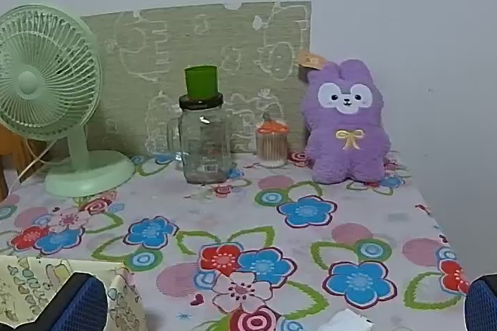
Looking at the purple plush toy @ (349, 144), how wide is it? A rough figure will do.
The estimated width of the purple plush toy @ (349, 144) is 0.12 m.
